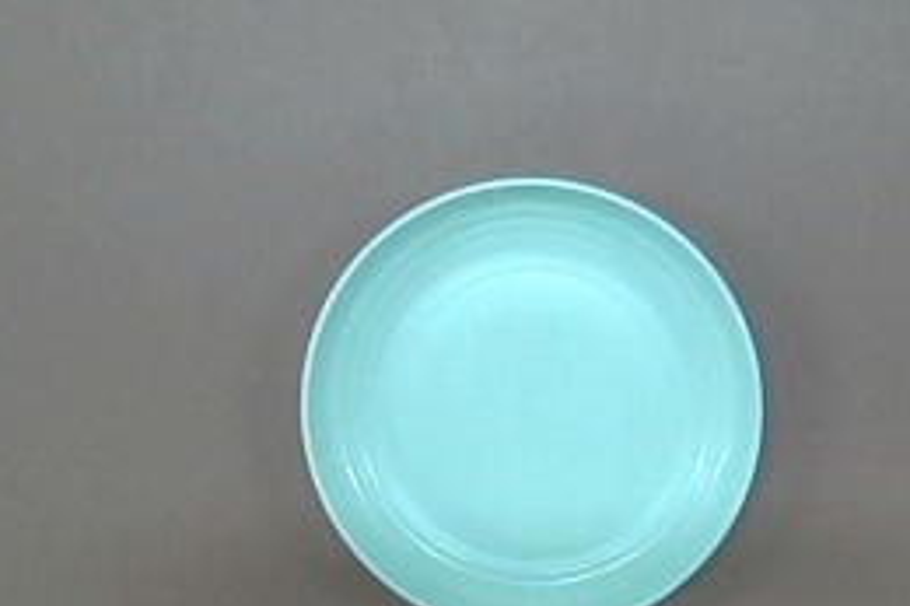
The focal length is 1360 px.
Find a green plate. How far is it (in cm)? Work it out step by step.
Location: (533, 380)
Opposite edges: (302, 408), (761, 408)
Span in pixels = 761 − 302 = 459 px
Real span ≈ 19.7 cm
Depth = focal length × real span / span in pixels = 1360 × 19.7 / 459 = 58.4 cm
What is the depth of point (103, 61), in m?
0.588
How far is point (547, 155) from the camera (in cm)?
58.9
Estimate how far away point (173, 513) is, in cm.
61.8
